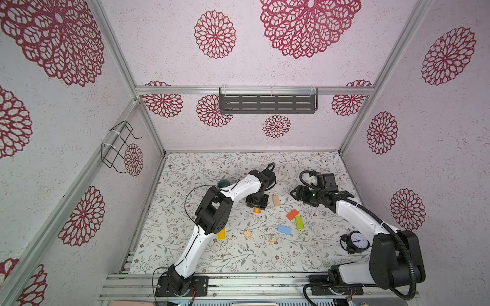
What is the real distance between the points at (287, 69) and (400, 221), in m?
0.850
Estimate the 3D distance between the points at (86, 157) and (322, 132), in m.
1.178
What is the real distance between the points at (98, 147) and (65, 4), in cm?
45.2
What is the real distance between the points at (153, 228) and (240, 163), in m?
0.585
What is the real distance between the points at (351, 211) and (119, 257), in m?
0.975
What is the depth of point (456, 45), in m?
0.606
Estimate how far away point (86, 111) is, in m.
0.675
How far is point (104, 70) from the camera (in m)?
0.757
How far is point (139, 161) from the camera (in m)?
1.033
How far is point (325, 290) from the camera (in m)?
0.742
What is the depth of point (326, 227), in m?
0.916
